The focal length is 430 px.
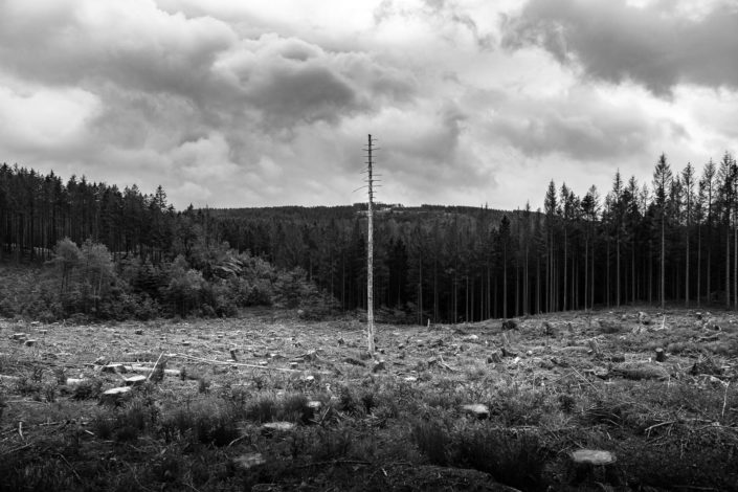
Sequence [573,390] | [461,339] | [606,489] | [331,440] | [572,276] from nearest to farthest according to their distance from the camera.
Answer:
[606,489] → [331,440] → [573,390] → [461,339] → [572,276]

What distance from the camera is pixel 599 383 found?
1207 centimetres

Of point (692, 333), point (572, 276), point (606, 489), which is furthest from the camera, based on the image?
point (572, 276)

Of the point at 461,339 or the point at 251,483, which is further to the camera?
the point at 461,339

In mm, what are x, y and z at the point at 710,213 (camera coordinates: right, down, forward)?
(40055, -3870, 50000)

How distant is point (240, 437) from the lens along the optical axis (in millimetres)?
7328

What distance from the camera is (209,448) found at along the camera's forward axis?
274 inches

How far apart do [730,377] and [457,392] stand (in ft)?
26.4

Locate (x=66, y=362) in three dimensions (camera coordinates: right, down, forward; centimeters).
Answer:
(-1051, 406, 1480)

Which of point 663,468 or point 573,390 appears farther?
point 573,390

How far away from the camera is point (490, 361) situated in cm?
1792

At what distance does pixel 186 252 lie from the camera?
72.7 metres

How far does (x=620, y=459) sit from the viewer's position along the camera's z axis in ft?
20.9

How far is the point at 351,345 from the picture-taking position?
85.7 ft

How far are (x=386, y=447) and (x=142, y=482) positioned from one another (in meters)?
3.52

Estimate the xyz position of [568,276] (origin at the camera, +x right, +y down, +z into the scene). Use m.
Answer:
(31.01, 4.79, 66.06)

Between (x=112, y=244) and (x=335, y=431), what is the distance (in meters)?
85.3

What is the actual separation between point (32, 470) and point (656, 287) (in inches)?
2895

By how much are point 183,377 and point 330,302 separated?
5359 centimetres

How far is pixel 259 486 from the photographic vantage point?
18.4 ft

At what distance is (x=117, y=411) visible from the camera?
835 centimetres

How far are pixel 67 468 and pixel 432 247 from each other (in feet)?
201

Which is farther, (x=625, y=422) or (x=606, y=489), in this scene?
(x=625, y=422)
